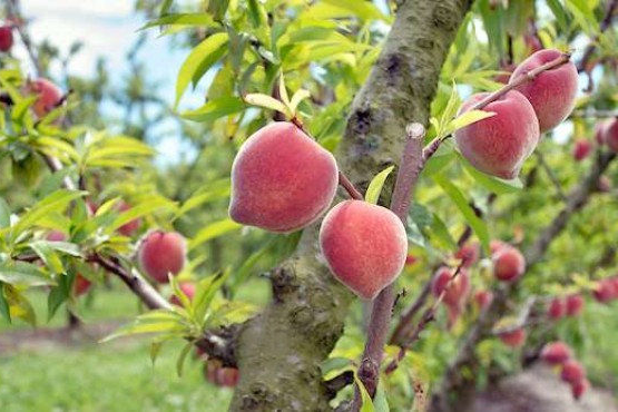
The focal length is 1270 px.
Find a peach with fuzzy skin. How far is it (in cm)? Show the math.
Position in the image: (282, 179)
Edges: (237, 222), (317, 144)
Size in the image = √((317 − 237)² + (222 − 144)²) = 112 px
Physical size ≈ 7.3 cm
Distance from the camera = focal length × physical size / size in the image = 1270 × 7.3 / 112 = 82.8 cm
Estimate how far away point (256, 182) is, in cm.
83.1
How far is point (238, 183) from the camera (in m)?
0.846
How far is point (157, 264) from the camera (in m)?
1.380
